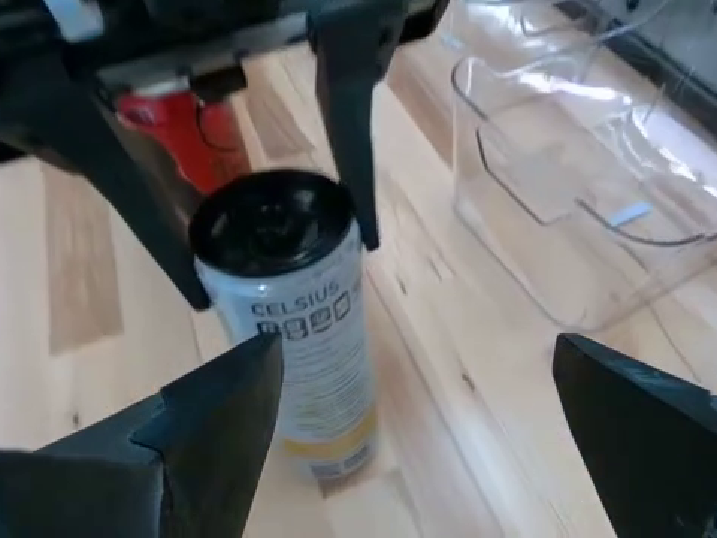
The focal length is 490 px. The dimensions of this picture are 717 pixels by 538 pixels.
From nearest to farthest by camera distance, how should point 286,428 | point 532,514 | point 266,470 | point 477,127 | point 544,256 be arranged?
point 286,428 < point 532,514 < point 266,470 < point 544,256 < point 477,127

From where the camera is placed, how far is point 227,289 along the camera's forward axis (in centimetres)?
14.9

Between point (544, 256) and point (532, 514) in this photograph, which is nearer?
point (532, 514)

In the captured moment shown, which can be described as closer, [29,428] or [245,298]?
[245,298]

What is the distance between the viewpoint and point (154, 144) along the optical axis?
0.941ft

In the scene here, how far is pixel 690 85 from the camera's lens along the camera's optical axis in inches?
16.37

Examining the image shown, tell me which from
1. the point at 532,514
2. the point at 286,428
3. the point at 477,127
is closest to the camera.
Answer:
the point at 286,428

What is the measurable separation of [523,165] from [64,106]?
0.335m

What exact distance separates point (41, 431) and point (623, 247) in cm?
39.4

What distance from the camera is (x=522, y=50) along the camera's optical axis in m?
0.486

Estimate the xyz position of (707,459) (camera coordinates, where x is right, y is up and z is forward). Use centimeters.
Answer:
(4.6, -2.5, 6.2)

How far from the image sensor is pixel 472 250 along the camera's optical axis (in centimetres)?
34.5

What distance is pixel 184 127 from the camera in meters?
0.282

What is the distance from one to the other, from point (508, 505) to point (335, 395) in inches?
4.98

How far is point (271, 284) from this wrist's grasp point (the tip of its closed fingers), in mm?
57

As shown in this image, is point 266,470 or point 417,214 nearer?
point 266,470

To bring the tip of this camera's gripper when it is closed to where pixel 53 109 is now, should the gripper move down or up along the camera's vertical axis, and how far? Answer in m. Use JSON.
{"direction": "up", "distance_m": 0.064}

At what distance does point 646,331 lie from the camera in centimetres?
30.1

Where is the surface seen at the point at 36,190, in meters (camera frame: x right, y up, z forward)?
(-0.262, 0.064, 0.403)

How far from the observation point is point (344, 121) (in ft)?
0.527

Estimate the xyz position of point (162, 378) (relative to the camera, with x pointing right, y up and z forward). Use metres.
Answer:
(-0.121, -0.068, 0.302)

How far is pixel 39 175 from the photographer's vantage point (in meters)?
0.413

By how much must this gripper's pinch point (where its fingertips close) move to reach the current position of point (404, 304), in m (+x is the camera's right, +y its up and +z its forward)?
(0.016, -0.004, 0.214)

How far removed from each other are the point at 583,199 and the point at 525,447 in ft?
0.657

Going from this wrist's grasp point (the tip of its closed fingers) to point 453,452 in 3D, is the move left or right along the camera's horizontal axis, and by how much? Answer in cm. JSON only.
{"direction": "right", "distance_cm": 3.8}

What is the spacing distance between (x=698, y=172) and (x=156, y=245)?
40.9 cm

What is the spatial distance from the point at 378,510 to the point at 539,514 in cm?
8.3
